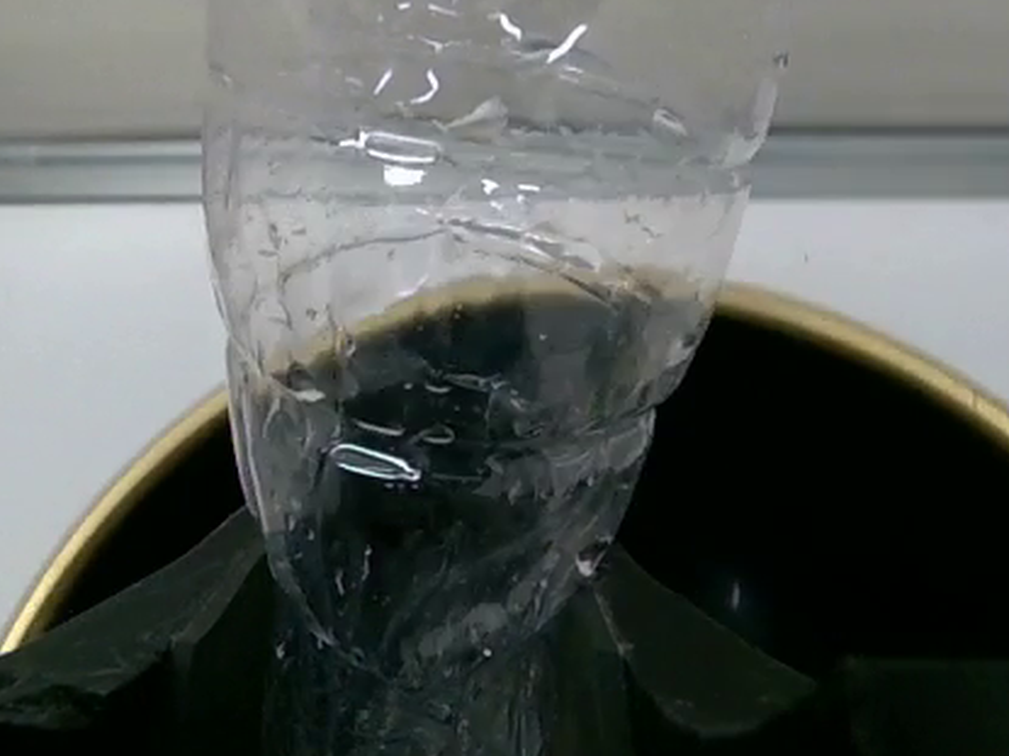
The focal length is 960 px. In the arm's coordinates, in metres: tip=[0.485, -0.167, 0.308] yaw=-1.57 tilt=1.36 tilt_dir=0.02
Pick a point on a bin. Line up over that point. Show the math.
Bin: at (900, 521)
Going straight down, the gripper lands at: (423, 514)
Offset right in the image ≈ 0.094 m
Offset up in the image ≈ 0.018 m
Image right, in the arm's axes = (cos(yaw), sin(yaw)) = (cos(-1.57), sin(-1.57)) = (0.001, -1.000)
Image up, in the arm's axes = (-sin(yaw), cos(yaw)) = (1.000, 0.001)
Move = offset right × image right + offset up × image up = 0.094 × (0.001, -1.000) + 0.018 × (1.000, 0.001) = (0.018, -0.094) m
Target = tip + move = (0.485, -0.167) + (0.018, -0.094) = (0.503, -0.261) m
Distance to move = √(0.018² + (-0.094)²) = 0.096 m
Lined up to begin with (within 0.02 m)? 0.096 ≥ 0.02, so no
